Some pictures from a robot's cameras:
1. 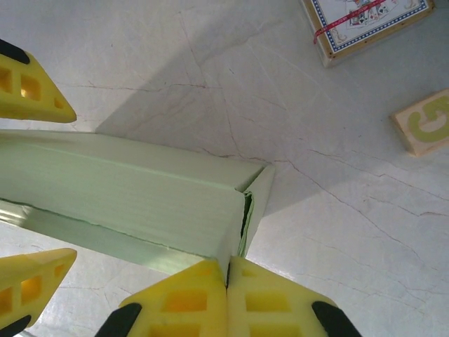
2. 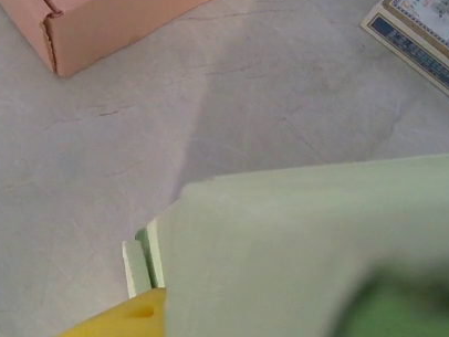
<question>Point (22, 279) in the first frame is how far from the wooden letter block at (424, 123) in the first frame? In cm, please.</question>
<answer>22.2 centimeters</answer>
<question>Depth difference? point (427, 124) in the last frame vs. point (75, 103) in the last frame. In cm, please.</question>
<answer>4.7 centimeters</answer>
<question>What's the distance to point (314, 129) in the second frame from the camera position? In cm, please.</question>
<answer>20.9 centimeters</answer>
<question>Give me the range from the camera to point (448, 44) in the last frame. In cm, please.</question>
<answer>22.4 centimeters</answer>
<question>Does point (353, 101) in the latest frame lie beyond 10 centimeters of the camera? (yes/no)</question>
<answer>yes</answer>
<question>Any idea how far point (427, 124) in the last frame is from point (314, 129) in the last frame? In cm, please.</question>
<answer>6.2 centimeters</answer>
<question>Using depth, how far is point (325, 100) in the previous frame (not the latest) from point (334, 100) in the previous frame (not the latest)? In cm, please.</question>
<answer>0.6 centimeters</answer>
